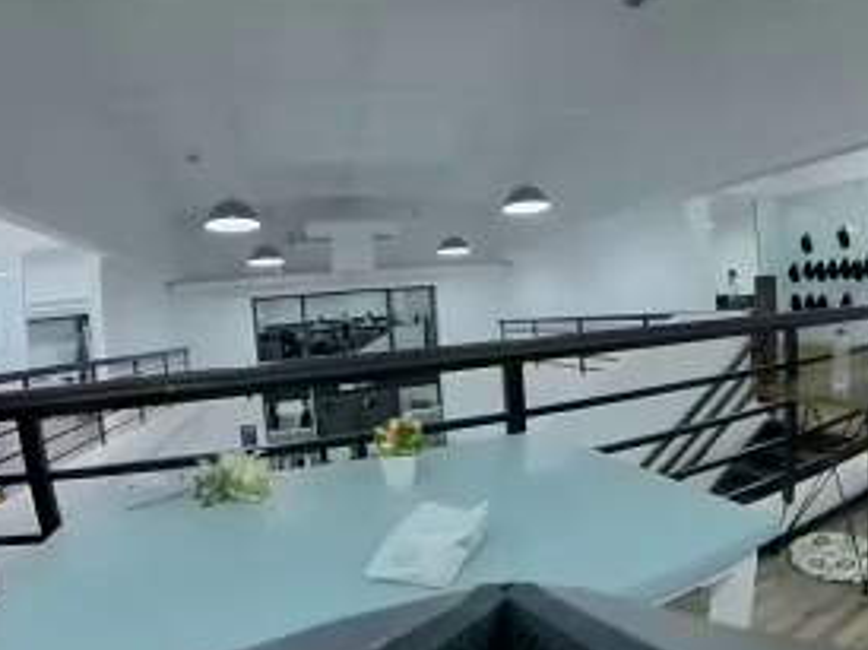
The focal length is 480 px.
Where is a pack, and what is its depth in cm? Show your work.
Pixel: (432, 540)
Opposite edges: (389, 535), (477, 548)
Size in the image = sqrt((477 - 389)**2 + (548 - 535)**2) = 89 px
Real size ~ 12.3 cm
Distance from the camera = focal length * real size / size in the image = 480 * 12.3 / 89 = 66.3 cm
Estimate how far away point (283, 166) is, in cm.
511.9
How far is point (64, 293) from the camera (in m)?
4.30
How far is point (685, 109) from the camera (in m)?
3.83
